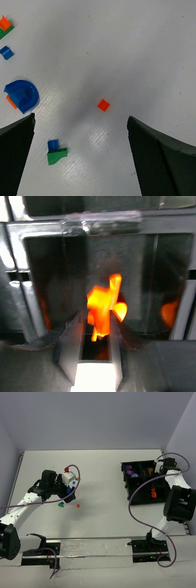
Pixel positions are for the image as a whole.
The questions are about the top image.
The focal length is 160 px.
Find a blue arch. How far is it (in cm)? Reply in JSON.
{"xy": [22, 94], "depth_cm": 24.0}
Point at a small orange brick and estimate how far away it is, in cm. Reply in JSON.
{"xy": [103, 105], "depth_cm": 27.1}
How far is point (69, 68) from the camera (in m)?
0.270
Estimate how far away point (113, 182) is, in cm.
27.7
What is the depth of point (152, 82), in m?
0.280
